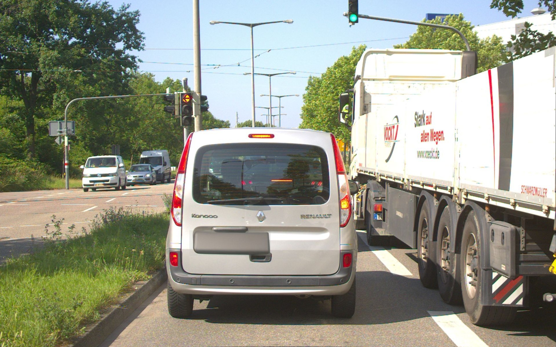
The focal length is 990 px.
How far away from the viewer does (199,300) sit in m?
9.19

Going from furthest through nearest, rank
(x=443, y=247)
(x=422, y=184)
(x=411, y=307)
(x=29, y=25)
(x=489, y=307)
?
(x=29, y=25)
(x=422, y=184)
(x=443, y=247)
(x=411, y=307)
(x=489, y=307)

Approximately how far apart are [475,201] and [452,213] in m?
1.35

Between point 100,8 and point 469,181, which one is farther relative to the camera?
point 100,8

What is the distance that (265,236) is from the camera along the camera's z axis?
8.75 metres

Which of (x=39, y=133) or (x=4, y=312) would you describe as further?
(x=39, y=133)

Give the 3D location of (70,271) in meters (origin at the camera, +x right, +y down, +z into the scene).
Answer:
(-2.17, 1.06, 10.49)

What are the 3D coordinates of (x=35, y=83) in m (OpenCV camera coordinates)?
(-18.56, -6.67, 76.65)

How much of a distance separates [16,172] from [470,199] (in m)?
51.5

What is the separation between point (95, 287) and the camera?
914 centimetres

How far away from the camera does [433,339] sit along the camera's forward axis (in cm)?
838

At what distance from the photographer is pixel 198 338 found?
27.6 feet

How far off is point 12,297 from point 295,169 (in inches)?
132

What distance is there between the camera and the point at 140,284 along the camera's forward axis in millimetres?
10601

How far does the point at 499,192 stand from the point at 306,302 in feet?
6.77

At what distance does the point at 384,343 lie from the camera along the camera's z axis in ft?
27.1

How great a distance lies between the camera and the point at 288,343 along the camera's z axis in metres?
8.19

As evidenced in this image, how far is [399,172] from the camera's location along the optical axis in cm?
1393

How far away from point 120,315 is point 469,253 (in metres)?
3.30

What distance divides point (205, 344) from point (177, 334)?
54 centimetres

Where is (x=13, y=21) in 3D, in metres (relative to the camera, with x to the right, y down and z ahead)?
(-18.85, -10.61, 71.25)

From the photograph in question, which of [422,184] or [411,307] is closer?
[411,307]

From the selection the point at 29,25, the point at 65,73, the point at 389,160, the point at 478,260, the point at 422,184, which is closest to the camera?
the point at 478,260
